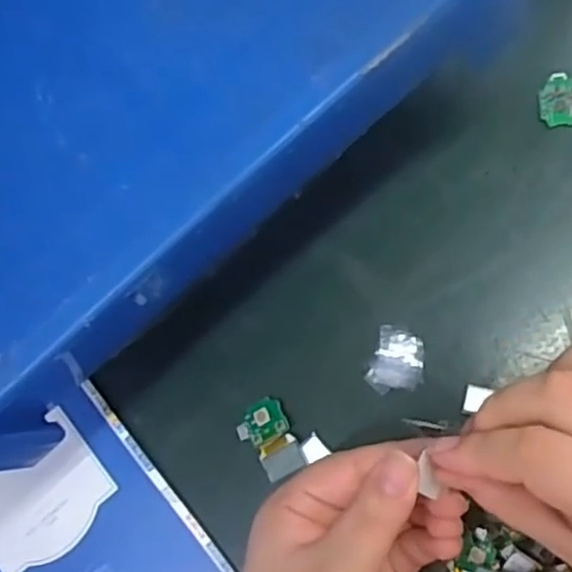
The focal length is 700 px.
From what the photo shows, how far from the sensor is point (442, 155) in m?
0.35

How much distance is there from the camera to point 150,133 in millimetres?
311

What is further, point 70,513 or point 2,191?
point 70,513

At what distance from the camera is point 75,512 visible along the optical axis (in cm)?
37.0

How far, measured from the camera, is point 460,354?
32.9cm

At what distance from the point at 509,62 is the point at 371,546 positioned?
242mm

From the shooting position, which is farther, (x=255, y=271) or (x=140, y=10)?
(x=255, y=271)

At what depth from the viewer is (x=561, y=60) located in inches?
13.32

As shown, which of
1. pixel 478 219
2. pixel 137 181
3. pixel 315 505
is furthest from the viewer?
pixel 478 219

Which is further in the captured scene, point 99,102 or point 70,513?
point 70,513

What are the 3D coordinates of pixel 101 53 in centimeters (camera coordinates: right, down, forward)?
(-7.7, -9.9, 33.2)

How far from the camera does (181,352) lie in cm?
36.9

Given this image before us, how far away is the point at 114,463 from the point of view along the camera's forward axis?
0.37 metres

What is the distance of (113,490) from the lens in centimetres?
36.6

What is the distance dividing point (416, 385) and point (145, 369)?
14.0 cm

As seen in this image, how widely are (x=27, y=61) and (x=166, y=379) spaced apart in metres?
0.16

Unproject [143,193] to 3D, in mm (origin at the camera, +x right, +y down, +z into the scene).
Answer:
(-56, -36, 303)

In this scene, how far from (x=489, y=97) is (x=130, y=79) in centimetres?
16.7

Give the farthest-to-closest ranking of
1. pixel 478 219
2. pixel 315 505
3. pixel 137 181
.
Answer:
pixel 478 219 → pixel 137 181 → pixel 315 505

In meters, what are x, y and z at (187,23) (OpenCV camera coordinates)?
(-0.039, -0.110, 0.321)

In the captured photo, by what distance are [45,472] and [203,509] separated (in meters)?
0.08

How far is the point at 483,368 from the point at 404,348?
0.130 feet

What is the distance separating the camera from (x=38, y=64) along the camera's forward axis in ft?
1.10
